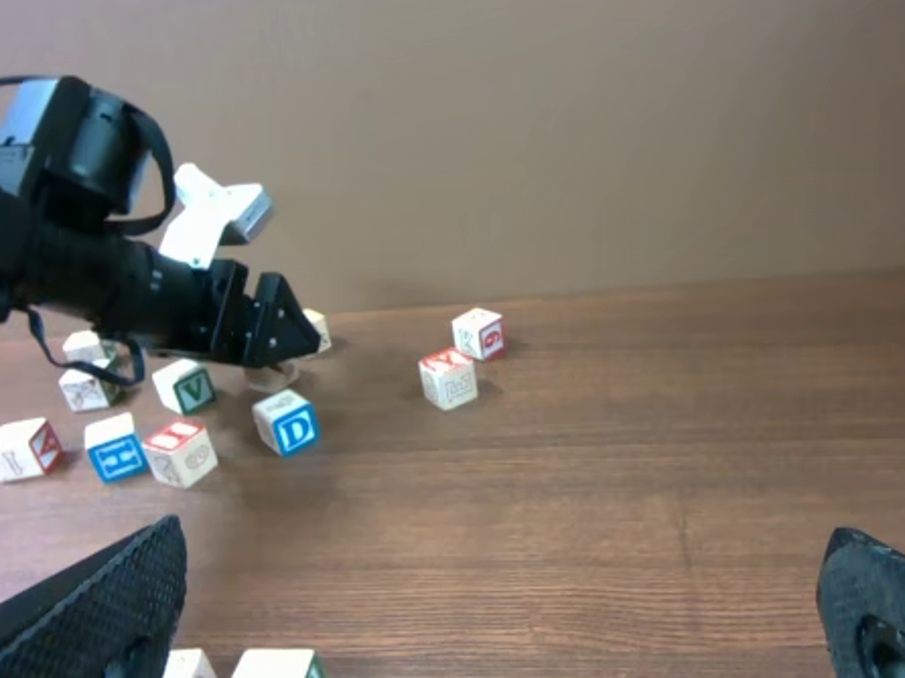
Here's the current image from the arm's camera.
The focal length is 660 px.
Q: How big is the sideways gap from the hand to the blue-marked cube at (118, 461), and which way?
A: The side offset from the fingertips to the blue-marked cube at (118, 461) works out to 25.7 cm to the left.
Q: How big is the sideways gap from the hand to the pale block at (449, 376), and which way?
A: The side offset from the fingertips to the pale block at (449, 376) works out to 4.0 cm to the left.
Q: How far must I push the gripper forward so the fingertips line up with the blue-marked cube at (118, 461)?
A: The along-axis distance from the fingertips to the blue-marked cube at (118, 461) works out to 28.1 cm.
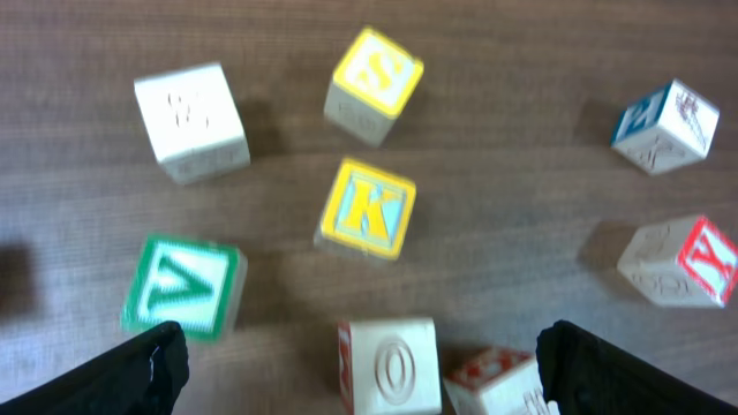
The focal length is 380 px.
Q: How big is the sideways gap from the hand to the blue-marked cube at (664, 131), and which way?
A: The side offset from the fingertips to the blue-marked cube at (664, 131) works out to 14.6 cm to the right.
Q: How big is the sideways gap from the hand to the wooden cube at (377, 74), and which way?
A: The side offset from the fingertips to the wooden cube at (377, 74) works out to 0.4 cm to the right.
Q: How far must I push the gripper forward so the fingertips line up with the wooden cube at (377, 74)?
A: The along-axis distance from the fingertips to the wooden cube at (377, 74) works out to 9.0 cm.
